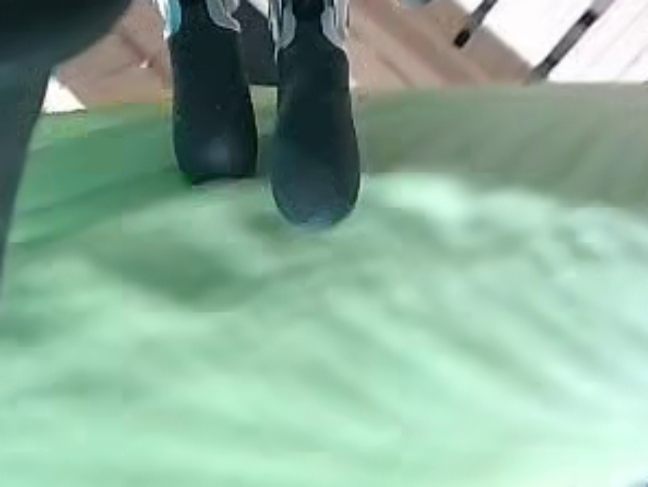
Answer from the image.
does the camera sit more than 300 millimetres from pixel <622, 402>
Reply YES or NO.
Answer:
NO
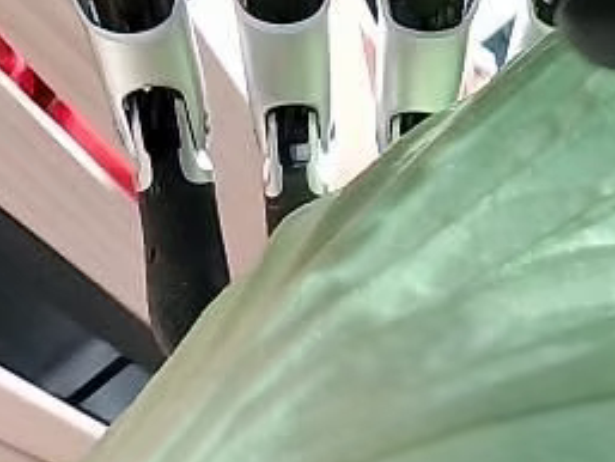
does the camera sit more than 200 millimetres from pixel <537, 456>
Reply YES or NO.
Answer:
NO
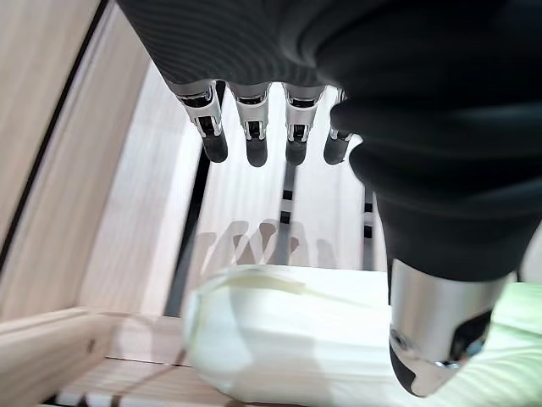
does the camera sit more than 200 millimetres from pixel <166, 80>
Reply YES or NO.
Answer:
NO
